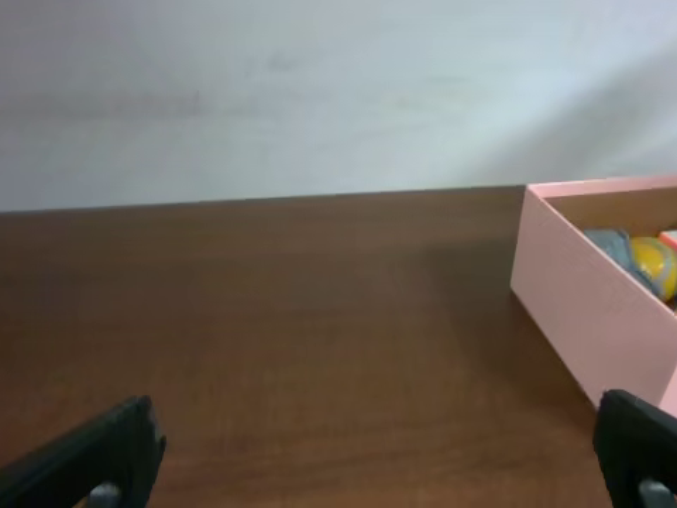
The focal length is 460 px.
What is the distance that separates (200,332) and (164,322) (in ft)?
0.130

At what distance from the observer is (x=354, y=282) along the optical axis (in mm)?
447

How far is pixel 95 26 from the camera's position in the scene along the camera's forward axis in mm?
538

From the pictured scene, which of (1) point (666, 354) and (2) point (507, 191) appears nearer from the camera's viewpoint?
(1) point (666, 354)

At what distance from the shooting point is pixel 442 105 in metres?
0.574

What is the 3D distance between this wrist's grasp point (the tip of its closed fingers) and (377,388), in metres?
0.241

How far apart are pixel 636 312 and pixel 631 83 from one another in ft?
1.515

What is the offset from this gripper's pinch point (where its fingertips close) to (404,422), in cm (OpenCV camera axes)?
(3.5, 7.7, 20.4)

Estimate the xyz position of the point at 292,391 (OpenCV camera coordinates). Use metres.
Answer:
(-0.032, 0.098, 0.331)

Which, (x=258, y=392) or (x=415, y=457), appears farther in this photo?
(x=258, y=392)

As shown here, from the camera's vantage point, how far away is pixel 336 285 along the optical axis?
44.4cm

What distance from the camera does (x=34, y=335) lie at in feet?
1.349

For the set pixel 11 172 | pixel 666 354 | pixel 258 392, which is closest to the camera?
pixel 666 354

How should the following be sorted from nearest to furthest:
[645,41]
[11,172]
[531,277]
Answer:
[531,277] < [645,41] < [11,172]

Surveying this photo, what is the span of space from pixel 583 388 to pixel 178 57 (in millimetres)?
541

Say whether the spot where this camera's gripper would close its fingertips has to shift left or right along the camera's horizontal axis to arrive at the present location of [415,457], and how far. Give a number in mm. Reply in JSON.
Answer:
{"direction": "right", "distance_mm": 39}

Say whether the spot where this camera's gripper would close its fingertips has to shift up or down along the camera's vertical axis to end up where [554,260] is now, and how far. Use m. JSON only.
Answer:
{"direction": "up", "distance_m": 0.029}

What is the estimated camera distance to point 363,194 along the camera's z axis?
2.079 feet

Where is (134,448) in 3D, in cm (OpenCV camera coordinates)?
(-3.8, 3.7, 9.0)

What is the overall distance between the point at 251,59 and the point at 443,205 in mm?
292

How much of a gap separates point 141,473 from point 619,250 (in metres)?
0.344

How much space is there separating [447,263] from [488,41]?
0.930ft

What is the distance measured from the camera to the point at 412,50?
542 mm

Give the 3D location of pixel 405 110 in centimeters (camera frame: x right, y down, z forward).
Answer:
(8.6, -18.3, 57.9)

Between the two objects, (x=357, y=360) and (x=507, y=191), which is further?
(x=507, y=191)

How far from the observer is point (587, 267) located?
285 mm

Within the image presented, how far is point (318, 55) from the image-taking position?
54.8 cm
